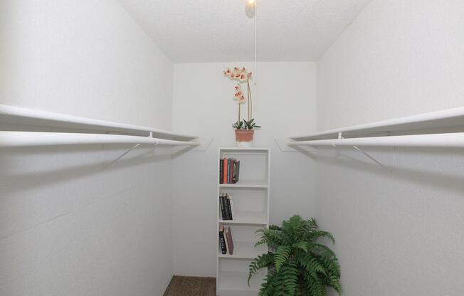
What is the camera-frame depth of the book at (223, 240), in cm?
232.2
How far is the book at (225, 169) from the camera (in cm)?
235.0
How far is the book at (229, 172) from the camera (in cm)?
235.0
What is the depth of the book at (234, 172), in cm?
235.4
